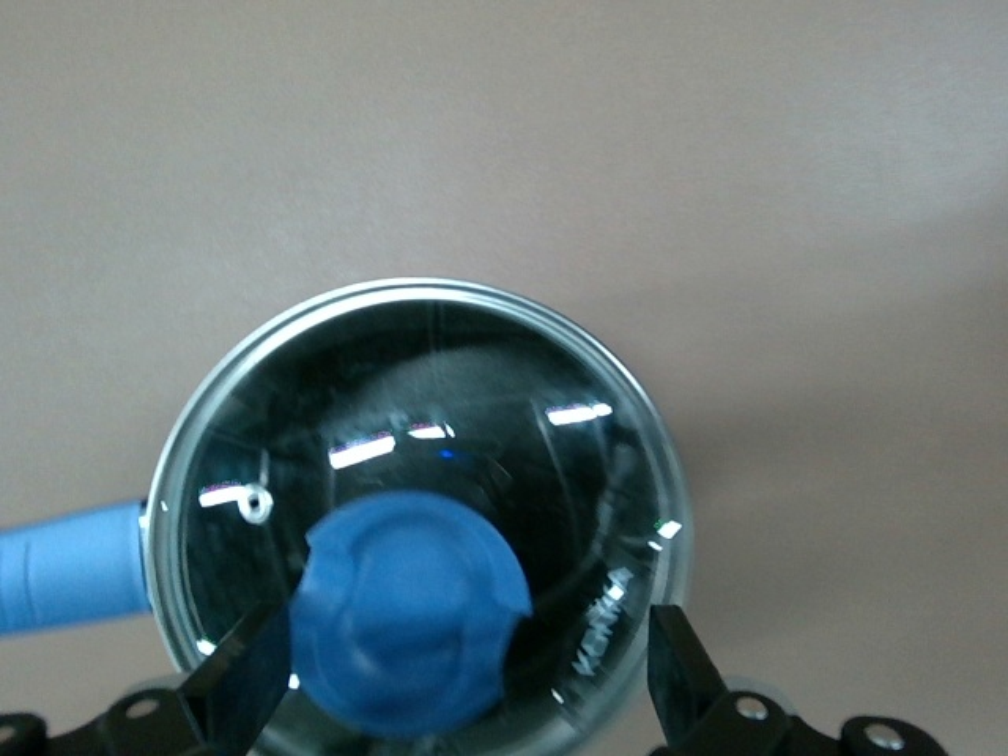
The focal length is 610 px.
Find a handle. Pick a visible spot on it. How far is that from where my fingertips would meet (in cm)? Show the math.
Where the fingertips would meet: at (470, 615), depth ≈ 16.4 cm
Handle: at (71, 570), depth ≈ 19.4 cm
Forward = object depth - fingertip depth = 19.4 - 16.4 = 3.0 cm
Right of the fingertips ≈ -13.0 cm
Down from the fingertips ≈ -0.2 cm
Total distance = sqrt(forward^2 + right^2 + down^2) = sqrt(3.0^2 + (-13.0)^2 + (-0.2)^2) = 13.3 cm
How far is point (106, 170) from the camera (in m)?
0.266
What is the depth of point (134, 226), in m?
0.268
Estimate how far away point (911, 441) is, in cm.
29.2
